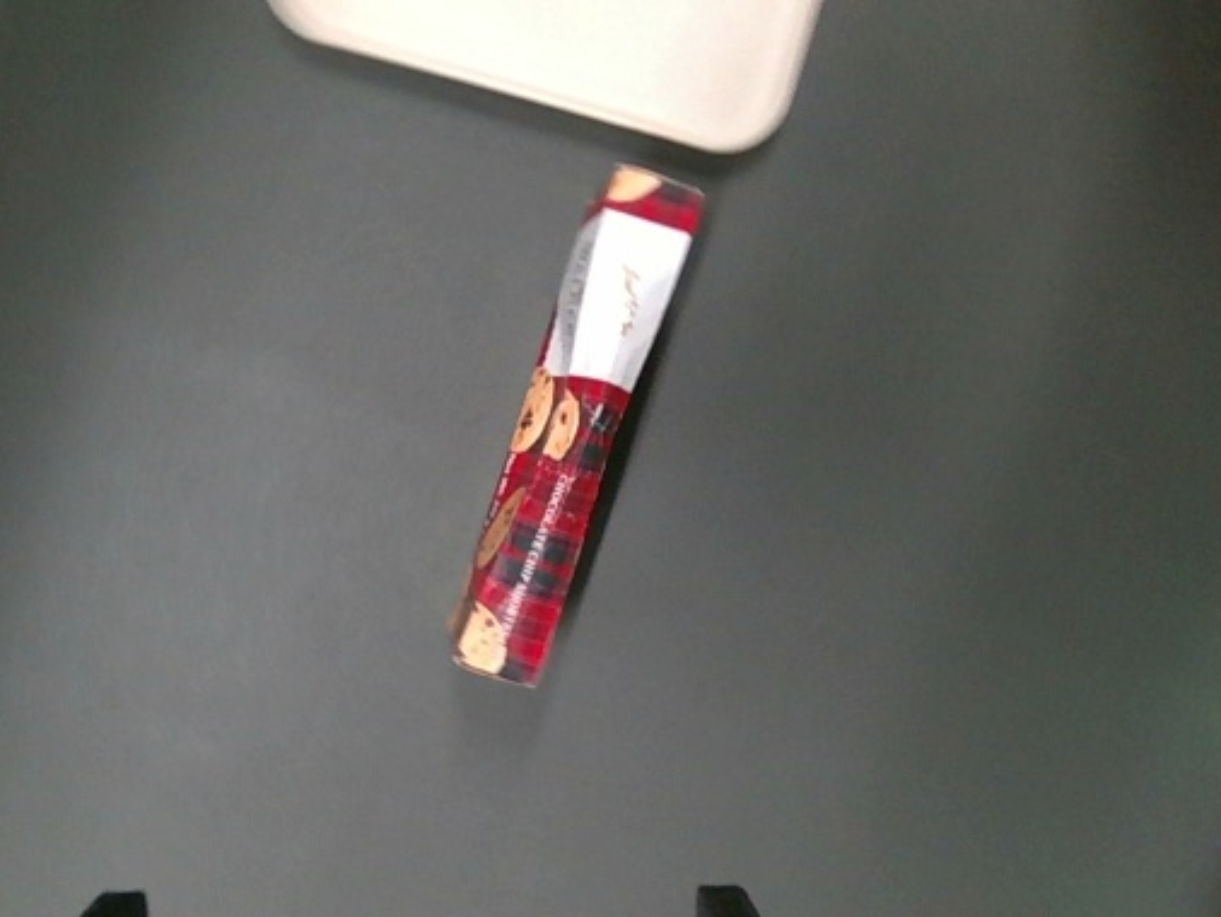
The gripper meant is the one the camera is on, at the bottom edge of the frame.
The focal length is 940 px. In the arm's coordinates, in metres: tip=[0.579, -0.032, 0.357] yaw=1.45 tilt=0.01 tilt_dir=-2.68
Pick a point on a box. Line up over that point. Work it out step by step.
Box: at (575, 421)
Spot straight below the gripper: (460, 606)
Offset right in the picture ~ 0.052 m
Offset up in the picture ~ 0.087 m
Picture right, in the arm's axes = (cos(yaw), sin(yaw)) = (cos(1.45), sin(1.45)) = (0.121, 0.993)
Picture up, in the arm's axes = (-sin(yaw), cos(yaw)) = (-0.993, 0.121)
Move = offset right * picture right + offset up * picture up = 0.052 * (0.121, 0.993) + 0.087 * (-0.993, 0.121) = (-0.080, 0.062) m
Target = tip + move = (0.579, -0.032) + (-0.080, 0.062) = (0.499, 0.030) m
Distance to move = sqrt((-0.080)**2 + 0.062**2) = 0.101 m
Lined up before the move (within 0.02 m)? 0.101 >= 0.02, so no
